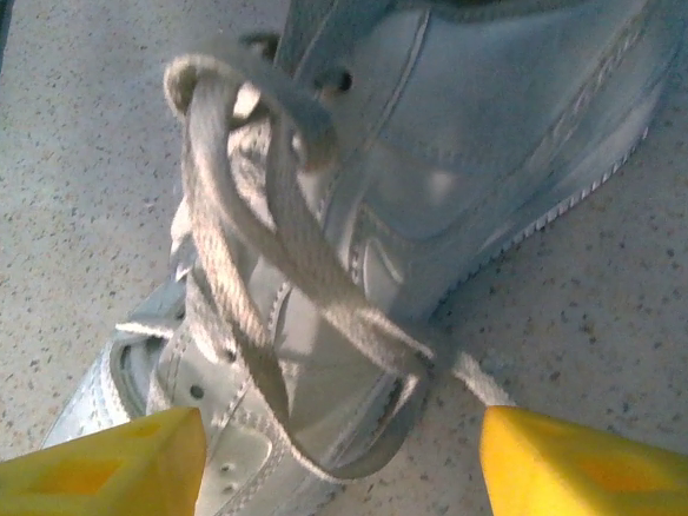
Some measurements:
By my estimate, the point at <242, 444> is 11 cm from the camera.
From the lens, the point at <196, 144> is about 8 cm away.
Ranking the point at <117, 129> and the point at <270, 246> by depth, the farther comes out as the point at <117, 129>.
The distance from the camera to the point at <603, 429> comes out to 14 cm.
